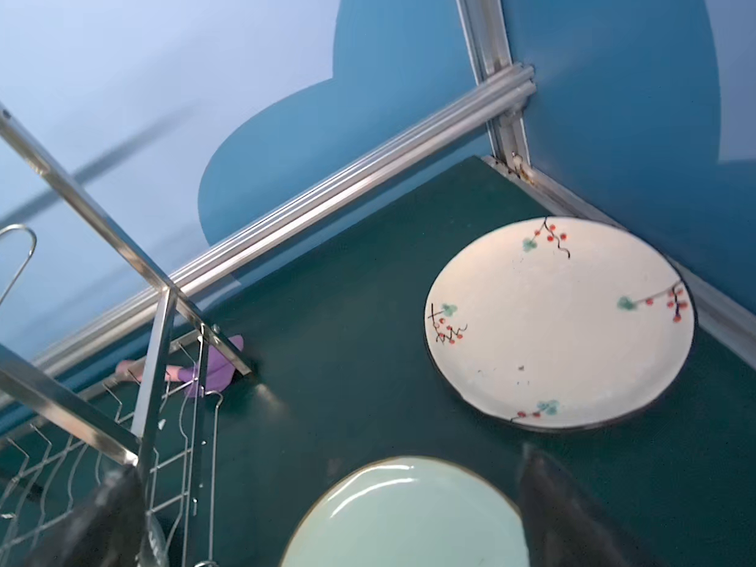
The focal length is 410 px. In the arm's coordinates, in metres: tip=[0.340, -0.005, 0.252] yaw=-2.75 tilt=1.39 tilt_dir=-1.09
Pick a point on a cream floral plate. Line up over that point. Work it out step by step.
Cream floral plate: at (556, 309)
Spot straight below the gripper: below the picture
Offset right in the picture ≈ 0.117 m
Offset up in the picture ≈ 0.203 m
Picture right, in the arm's axes = (cos(yaw), sin(yaw)) = (cos(-2.75), sin(-2.75)) = (-0.924, -0.382)
Picture up, in the arm's axes = (-sin(yaw), cos(yaw)) = (0.382, -0.924)
Move = offset right × picture right + offset up × picture up = 0.117 × (-0.924, -0.382) + 0.203 × (0.382, -0.924) = (-0.031, -0.232) m
Goal = tip + move = (0.340, -0.005) + (-0.031, -0.232) = (0.309, -0.237) m
Distance to move = √((-0.031)² + (-0.232)²) = 0.234 m
Lined up already (within 0.02 m)? 0.234 ≥ 0.02, so no
